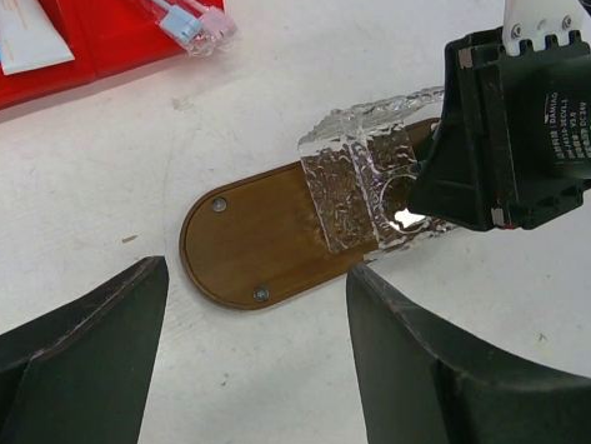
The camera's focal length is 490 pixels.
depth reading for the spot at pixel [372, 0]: 53.2 centimetres
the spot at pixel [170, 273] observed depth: 37.8 centimetres
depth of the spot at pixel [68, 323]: 9.1 centimetres
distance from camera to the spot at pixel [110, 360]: 10.0 centimetres
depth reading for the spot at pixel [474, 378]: 6.6 centimetres
